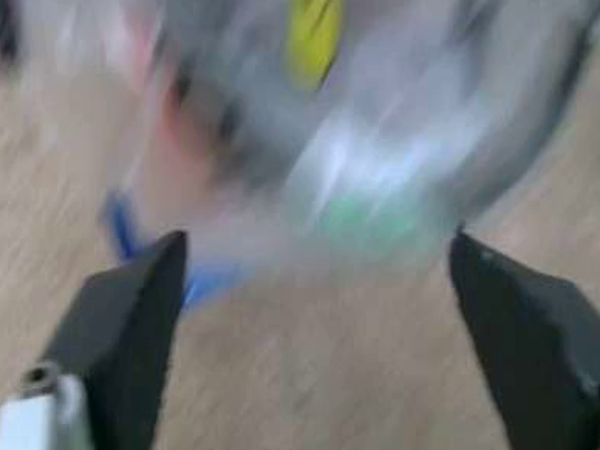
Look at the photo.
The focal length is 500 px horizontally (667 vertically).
Operator: What is the distance between the camera and the surface at <192, 376>? A rough figure will do.
Robot: 43 centimetres.
Operator: Judging from the image, how far is the surface at <254, 413> from the surface at <379, 280>? A rough figure will do.
Robot: 16 centimetres.
Operator: Distance of the surface at <365, 359> from the lens? A rough figure will do.
Robot: 48 centimetres.
